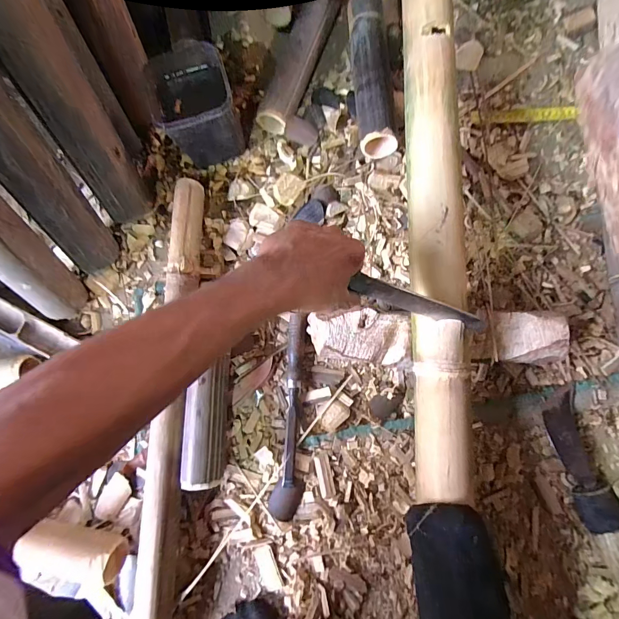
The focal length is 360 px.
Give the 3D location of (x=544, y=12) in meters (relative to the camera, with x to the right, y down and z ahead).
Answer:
(0.385, -0.487, 0.585)

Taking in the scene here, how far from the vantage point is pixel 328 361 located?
53.3 centimetres

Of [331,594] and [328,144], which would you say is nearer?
[331,594]

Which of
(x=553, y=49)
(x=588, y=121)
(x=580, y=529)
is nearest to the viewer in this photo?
(x=588, y=121)

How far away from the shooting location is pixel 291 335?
520 mm

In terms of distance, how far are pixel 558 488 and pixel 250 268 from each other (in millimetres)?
505

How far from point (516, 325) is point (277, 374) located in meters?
0.34

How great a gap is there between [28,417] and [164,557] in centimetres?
37.3

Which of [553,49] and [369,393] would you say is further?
[553,49]

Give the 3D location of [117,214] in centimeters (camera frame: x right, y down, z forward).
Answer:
(-29.8, -14.8, 55.4)

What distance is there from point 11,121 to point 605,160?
0.55 meters

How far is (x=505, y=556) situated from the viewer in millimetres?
469

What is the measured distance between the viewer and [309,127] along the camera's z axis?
22.96 inches

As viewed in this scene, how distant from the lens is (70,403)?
200 millimetres

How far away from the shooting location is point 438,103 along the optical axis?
1.462ft

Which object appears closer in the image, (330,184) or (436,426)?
(436,426)

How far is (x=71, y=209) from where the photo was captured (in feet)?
1.56

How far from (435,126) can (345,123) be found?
0.19 metres

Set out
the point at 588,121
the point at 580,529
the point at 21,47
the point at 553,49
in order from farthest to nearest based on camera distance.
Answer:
the point at 553,49 > the point at 580,529 > the point at 21,47 > the point at 588,121

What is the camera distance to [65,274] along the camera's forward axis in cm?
52.6

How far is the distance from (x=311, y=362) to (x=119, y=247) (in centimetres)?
36.0

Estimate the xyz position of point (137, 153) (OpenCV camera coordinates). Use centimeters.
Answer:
(-28.5, -26.0, 59.4)

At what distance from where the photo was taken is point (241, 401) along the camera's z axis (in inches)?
20.85
